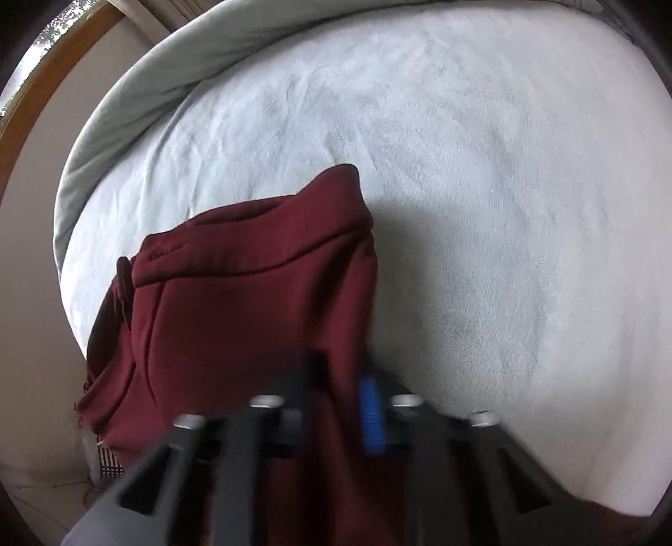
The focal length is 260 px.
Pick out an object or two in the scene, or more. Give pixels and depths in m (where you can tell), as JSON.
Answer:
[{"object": "white bed", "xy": [483, 168], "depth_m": 0.138}, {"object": "rolled grey duvet", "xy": [138, 93]}]

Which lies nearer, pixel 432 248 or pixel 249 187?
pixel 432 248

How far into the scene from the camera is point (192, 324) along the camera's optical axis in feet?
0.42

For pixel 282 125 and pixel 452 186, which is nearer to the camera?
pixel 452 186

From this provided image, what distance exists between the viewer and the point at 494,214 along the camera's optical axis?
0.432ft

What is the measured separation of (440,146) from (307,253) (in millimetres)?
121

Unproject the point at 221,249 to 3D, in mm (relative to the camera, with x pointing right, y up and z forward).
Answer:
(-64, 20, 137)

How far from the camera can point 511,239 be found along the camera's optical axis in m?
0.13

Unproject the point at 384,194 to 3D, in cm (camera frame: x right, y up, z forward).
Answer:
(3.2, 5.7, 15.3)

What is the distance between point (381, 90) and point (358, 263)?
167mm

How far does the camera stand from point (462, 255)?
0.437ft

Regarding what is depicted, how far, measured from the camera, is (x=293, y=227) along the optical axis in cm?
13.1

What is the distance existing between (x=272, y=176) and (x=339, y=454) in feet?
0.60

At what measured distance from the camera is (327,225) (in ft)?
0.40

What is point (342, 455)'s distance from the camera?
0.299 feet

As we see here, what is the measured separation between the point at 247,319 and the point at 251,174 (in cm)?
12.2

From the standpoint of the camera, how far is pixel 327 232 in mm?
122
